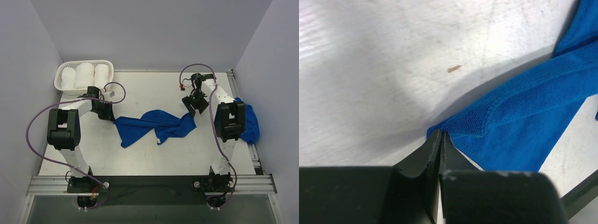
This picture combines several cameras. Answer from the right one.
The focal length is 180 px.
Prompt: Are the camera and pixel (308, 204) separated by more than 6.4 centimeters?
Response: nope

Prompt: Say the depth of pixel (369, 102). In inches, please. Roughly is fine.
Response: 5 inches

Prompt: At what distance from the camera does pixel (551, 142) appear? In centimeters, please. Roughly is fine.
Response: 24 centimeters

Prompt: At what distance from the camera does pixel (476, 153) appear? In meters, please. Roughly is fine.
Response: 0.19 meters

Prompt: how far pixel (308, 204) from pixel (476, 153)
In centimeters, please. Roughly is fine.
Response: 17 centimeters

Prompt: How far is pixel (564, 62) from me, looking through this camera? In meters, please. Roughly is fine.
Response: 0.18 meters

